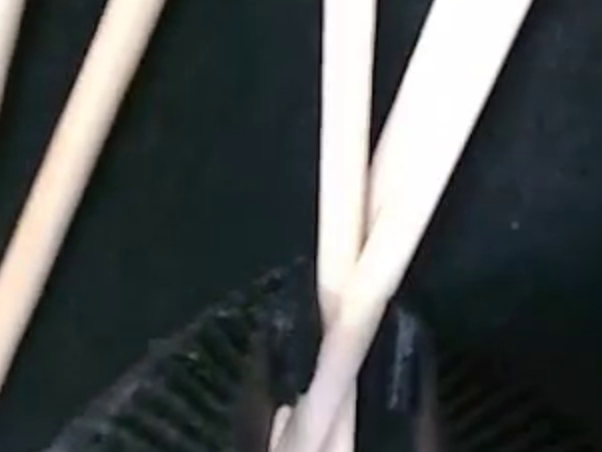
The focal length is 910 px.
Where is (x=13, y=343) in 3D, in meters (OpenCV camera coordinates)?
(-0.041, 0.017, 0.137)

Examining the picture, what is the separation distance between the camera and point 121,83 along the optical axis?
0.384 ft

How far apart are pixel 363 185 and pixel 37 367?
0.06 metres

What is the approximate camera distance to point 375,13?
0.11 m

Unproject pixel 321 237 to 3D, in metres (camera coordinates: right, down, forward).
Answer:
(0.003, 0.001, 0.122)

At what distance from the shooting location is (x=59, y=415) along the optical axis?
14.2cm

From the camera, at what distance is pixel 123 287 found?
0.13m

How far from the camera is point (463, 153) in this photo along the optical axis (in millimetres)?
115

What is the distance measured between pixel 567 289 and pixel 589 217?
0.01 meters

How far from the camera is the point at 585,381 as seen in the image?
125 millimetres

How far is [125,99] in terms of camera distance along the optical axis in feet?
0.39

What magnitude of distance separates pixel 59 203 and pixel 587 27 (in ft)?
0.24

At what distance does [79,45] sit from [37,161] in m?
0.02

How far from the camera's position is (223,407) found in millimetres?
106

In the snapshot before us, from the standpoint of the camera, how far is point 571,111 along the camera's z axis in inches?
4.31

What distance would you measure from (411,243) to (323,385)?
2.3 centimetres

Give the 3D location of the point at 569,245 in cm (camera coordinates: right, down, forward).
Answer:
(3.5, 0.3, 11.7)

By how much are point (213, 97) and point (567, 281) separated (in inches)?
2.07
